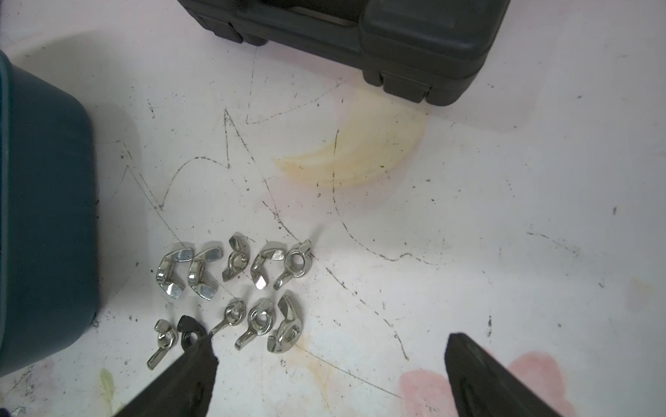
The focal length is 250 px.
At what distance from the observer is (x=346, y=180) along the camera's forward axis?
19.3 centimetres

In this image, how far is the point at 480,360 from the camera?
7.9 centimetres

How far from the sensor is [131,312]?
21.4 cm

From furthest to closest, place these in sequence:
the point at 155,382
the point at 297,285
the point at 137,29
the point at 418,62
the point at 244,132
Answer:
the point at 137,29
the point at 244,132
the point at 297,285
the point at 418,62
the point at 155,382

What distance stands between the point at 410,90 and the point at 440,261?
11.2cm

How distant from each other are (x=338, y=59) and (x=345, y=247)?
0.124 m

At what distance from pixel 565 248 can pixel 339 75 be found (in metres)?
0.197

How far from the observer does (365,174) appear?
0.627ft

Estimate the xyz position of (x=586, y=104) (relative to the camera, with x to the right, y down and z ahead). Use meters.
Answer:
(0.172, -0.066, 0.171)

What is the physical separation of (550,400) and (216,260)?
0.804 feet

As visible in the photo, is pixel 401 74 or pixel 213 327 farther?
pixel 213 327

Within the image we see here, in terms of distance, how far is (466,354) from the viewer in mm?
84

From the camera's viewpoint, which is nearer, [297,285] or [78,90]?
[297,285]

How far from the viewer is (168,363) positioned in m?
0.203

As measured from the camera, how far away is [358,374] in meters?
0.178

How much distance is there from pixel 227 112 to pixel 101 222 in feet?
0.507

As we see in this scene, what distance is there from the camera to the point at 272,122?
208mm

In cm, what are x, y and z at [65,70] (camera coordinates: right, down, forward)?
(-28.1, -13.5, 25.5)

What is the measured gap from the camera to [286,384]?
0.186 m

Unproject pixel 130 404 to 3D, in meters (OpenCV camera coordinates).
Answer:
(-0.053, 0.048, 0.065)

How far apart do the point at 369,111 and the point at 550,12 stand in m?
0.142

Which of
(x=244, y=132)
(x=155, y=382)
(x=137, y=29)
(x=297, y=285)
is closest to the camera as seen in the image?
(x=155, y=382)

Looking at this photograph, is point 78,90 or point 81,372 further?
point 78,90
